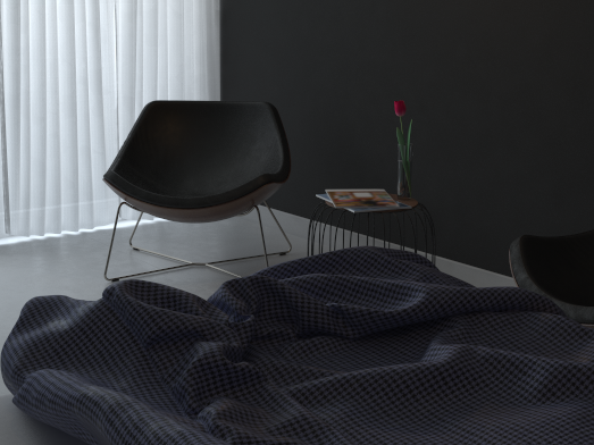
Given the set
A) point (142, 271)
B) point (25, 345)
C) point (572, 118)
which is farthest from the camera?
point (142, 271)

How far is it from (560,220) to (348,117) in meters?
1.19

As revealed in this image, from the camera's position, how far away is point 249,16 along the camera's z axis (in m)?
5.03

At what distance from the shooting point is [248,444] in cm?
143

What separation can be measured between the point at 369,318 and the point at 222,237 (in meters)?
3.11

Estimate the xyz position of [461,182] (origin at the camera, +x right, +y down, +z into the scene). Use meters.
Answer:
(0.65, -0.16, 4.05)

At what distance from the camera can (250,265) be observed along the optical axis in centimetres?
441

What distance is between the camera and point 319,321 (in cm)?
183

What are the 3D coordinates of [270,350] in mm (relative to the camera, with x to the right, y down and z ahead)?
(-48, 228, 1826)

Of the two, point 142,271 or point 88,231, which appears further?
point 88,231

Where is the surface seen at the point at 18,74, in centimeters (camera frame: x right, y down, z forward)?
(-130, -69, 456)

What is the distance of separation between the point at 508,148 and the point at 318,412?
2.44 meters

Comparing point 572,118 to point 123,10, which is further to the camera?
point 123,10

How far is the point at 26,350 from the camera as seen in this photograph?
67.4 inches

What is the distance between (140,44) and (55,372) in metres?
3.60

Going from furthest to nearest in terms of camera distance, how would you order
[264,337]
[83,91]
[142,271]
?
[83,91] > [142,271] > [264,337]

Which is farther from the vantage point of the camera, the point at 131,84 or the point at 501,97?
the point at 131,84

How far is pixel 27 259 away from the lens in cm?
444

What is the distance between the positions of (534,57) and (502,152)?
1.27ft

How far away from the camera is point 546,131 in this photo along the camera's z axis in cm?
369

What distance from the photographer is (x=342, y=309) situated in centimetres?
183

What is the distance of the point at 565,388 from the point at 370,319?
0.35 metres

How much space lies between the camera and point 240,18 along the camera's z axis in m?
5.10
